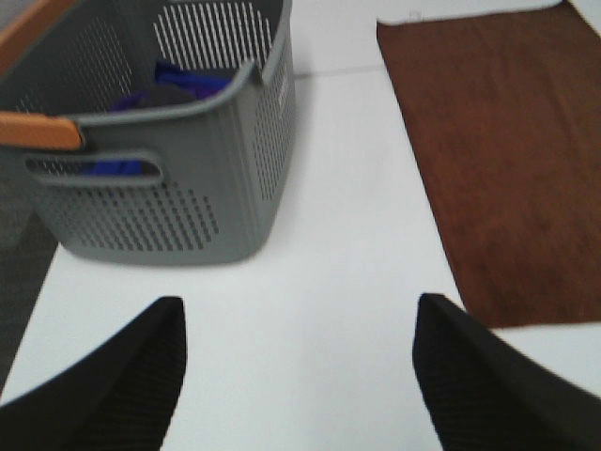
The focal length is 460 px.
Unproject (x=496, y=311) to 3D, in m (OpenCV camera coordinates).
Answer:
(0.177, 0.095, 0.418)

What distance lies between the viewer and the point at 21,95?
1.499 ft

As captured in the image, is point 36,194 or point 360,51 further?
point 360,51

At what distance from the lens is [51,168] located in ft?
1.40

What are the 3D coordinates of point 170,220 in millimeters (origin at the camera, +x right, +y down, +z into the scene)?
(-119, 14, 430)

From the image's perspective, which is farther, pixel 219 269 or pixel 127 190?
pixel 219 269

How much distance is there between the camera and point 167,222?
43.2cm

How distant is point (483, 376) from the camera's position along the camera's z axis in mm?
84

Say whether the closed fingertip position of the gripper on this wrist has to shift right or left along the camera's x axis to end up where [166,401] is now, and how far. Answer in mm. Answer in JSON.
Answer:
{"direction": "left", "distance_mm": 30}

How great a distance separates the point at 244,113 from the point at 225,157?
0.04 meters

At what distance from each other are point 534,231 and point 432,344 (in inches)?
16.73

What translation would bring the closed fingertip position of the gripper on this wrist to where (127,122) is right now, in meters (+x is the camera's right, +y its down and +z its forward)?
(-0.126, -0.092, 0.221)

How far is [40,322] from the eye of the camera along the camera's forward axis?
1.487 feet

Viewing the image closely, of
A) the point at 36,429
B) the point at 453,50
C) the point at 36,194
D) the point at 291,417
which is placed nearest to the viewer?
the point at 36,429

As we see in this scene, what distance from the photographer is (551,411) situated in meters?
0.07

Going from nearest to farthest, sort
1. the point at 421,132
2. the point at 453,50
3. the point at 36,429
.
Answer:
1. the point at 36,429
2. the point at 421,132
3. the point at 453,50

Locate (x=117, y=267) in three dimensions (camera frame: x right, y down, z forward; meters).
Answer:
(-0.191, 0.066, 0.492)

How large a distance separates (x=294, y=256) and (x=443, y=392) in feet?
1.25

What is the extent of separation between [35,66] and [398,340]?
44.5 cm

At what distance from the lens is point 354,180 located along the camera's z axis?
553 mm

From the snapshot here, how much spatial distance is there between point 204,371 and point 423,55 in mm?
575

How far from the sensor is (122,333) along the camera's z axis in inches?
3.76

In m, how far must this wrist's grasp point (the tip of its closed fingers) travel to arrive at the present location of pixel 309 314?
0.32

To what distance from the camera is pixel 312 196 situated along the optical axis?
54.0 cm

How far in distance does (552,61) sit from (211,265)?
58.0cm

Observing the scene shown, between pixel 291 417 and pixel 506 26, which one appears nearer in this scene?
pixel 291 417

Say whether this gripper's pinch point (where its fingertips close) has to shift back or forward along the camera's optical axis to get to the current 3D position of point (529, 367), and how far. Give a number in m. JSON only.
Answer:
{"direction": "back", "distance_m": 0.037}
